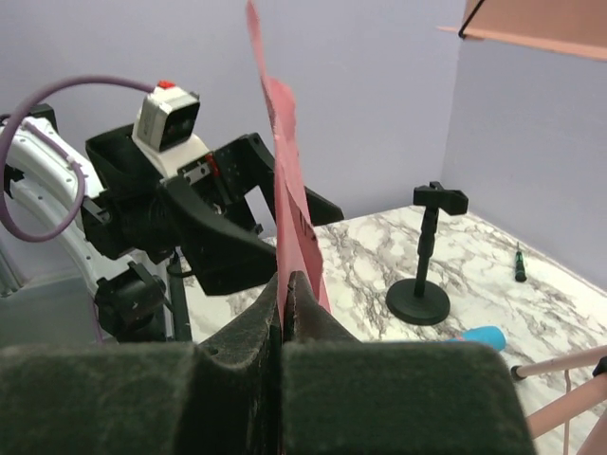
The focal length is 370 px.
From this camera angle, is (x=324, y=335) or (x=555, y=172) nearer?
(x=324, y=335)

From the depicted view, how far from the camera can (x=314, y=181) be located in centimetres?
89.6

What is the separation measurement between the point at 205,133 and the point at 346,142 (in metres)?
0.33

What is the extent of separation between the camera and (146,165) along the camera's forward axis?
344mm

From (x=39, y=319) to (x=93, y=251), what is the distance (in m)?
0.28

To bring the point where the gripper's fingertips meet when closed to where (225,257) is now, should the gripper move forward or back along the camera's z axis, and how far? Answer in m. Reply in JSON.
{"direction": "forward", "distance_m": 0.134}

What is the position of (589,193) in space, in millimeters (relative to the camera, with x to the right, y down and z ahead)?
(521, -67, 676)

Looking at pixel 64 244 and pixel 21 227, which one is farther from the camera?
pixel 21 227

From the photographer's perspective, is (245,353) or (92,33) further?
(92,33)

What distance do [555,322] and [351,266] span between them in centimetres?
36.5

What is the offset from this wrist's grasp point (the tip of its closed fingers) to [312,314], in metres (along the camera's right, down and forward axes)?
(0.007, 0.003, -0.052)

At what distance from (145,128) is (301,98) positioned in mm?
550

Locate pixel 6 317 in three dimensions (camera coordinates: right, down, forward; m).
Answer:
(-0.546, 0.158, 0.668)

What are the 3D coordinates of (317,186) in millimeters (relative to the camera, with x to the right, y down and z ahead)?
(26, -107, 904)

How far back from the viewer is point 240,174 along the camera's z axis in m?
0.36

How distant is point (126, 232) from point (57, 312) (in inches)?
16.92

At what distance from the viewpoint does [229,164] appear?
0.35 meters

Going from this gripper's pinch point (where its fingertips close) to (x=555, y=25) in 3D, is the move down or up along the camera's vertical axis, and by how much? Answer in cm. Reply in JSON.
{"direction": "up", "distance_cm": 12.8}

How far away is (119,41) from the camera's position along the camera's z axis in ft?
2.06

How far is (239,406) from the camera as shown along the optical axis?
5.2 centimetres

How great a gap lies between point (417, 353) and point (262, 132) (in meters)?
0.80

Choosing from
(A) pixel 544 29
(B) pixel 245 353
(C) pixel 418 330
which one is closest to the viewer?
(B) pixel 245 353

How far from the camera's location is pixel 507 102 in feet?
2.60

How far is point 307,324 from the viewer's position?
0.09 m

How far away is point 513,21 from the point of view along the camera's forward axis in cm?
21.5

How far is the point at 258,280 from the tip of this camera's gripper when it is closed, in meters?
0.14

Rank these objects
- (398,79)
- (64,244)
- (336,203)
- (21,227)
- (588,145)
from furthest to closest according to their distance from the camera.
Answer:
(336,203), (398,79), (21,227), (588,145), (64,244)
